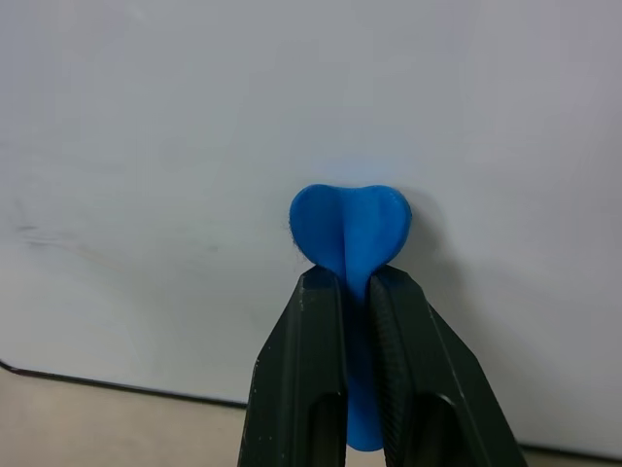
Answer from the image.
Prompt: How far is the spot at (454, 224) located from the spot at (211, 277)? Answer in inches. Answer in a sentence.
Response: It's about 2.8 inches.

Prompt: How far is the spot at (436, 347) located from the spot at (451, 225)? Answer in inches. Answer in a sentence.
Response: It's about 1.6 inches.

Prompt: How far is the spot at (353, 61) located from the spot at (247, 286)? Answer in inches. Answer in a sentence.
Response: It's about 2.7 inches.

